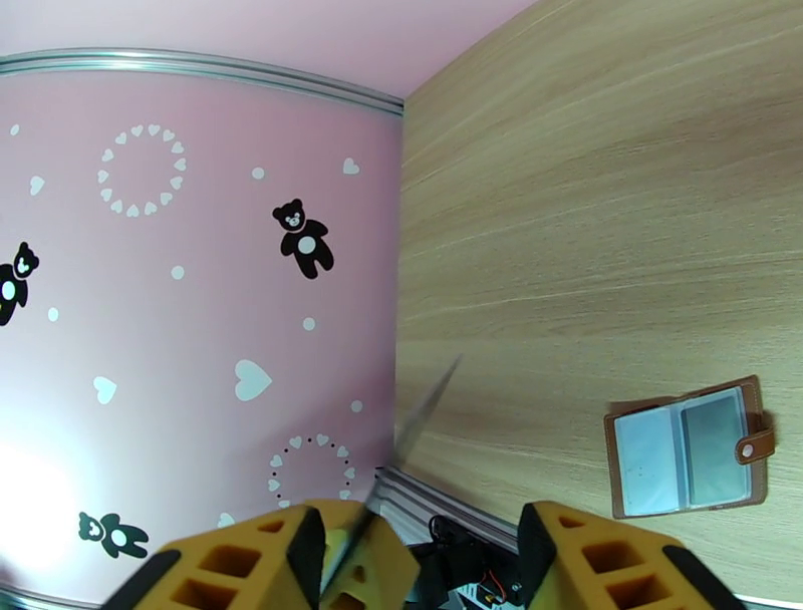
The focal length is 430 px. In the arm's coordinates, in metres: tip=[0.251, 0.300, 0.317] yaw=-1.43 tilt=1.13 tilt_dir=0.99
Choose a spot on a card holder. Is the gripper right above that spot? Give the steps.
Card holder: at (690, 451)
Spot straight below the gripper: (746, 409)
Error right in the image ≈ -0.053 m
Error up in the image ≈ -0.033 m
Image right, in the arm's axes = (cos(yaw), sin(yaw)) = (cos(-1.43), sin(-1.43)) = (0.140, -0.990)
Image up, in the arm's axes = (-sin(yaw), cos(yaw)) = (0.990, 0.140)
Move = error right × image right + error up × image up = -0.053 × (0.140, -0.990) + (-0.033) × (0.990, 0.140) = (-0.040, 0.048) m
Target = tip + move = (0.251, 0.300) + (-0.040, 0.048) = (0.211, 0.348) m
Distance to move = √((-0.040)² + 0.048²) = 0.062 m
Lined up (within 0.02 m)? 0.062 ≥ 0.02, so no
